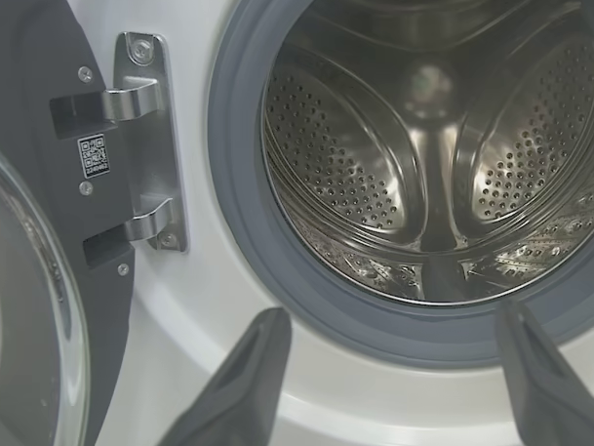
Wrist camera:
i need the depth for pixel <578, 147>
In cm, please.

58.2

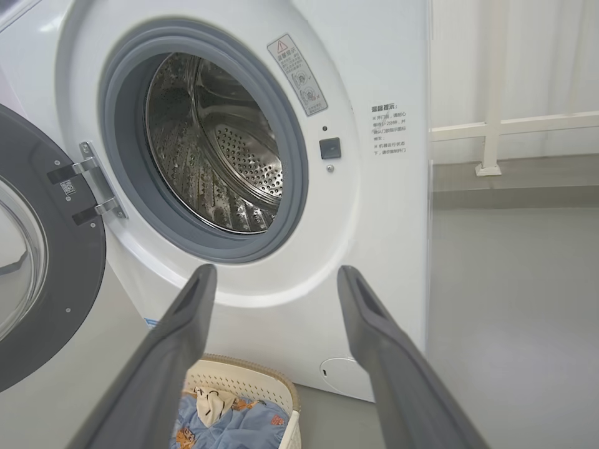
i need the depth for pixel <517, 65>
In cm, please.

107.1

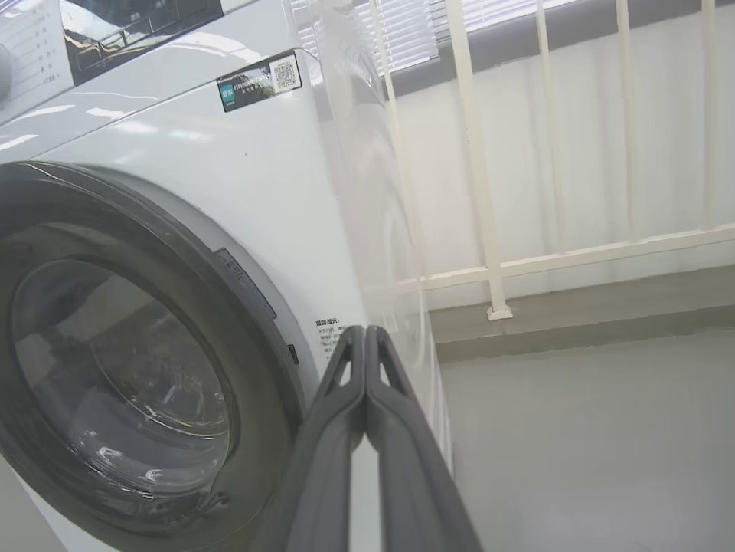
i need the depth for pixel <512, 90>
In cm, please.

115.0

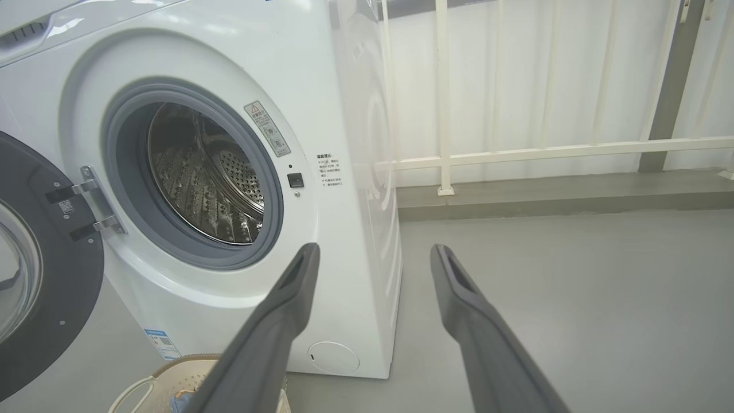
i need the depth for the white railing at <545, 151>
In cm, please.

118.2

